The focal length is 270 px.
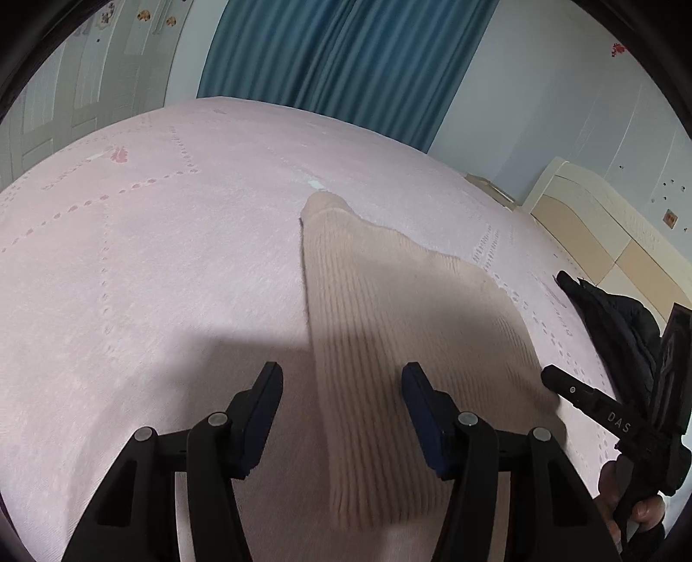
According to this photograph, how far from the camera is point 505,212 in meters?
0.984

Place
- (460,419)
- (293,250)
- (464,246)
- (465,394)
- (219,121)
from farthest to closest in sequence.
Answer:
(219,121)
(464,246)
(293,250)
(465,394)
(460,419)

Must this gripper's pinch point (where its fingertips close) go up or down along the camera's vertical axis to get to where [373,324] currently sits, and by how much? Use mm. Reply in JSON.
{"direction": "up", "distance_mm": 21}

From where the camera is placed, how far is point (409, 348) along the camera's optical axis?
149 millimetres

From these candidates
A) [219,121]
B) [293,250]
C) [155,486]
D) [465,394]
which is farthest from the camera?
[219,121]

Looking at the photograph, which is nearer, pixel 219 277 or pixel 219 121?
pixel 219 277

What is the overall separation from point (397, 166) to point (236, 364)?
0.752 m

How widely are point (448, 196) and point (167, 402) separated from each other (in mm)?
772

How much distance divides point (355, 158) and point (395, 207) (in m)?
0.270

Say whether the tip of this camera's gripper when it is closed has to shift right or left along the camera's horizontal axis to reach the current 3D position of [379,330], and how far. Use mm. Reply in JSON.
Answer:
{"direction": "right", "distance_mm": 22}

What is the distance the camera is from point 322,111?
4.945 ft

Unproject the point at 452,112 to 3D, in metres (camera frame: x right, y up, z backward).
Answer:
(0.829, 1.424, -1.517)

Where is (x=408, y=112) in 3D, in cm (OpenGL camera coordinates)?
(47.8, 135.9, -153.5)

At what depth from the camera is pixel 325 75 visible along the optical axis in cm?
128.7

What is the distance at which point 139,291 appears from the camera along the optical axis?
156 millimetres

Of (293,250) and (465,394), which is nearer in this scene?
(465,394)

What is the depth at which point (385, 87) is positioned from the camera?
140.7 cm

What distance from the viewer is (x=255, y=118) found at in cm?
66.7

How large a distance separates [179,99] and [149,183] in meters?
2.010

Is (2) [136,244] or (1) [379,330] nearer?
(1) [379,330]

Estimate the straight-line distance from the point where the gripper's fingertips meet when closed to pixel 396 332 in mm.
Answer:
43

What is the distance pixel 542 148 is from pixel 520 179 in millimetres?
350

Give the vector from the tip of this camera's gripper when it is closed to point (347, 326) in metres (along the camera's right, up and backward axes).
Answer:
(0.003, 0.020, -0.023)

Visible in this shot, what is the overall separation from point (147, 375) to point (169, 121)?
724 mm

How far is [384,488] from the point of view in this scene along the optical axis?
88 millimetres

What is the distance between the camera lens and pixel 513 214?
1.059 m

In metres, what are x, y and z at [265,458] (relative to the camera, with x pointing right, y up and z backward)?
(-0.041, -0.083, -0.119)
